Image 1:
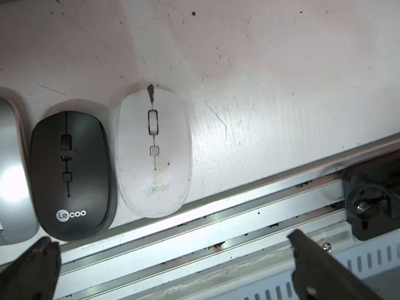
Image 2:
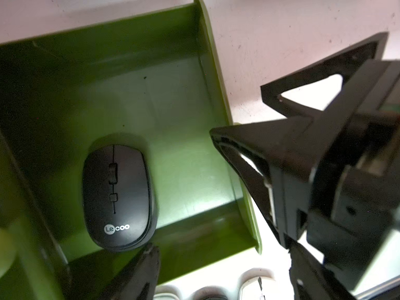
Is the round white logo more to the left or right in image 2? left
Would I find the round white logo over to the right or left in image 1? left
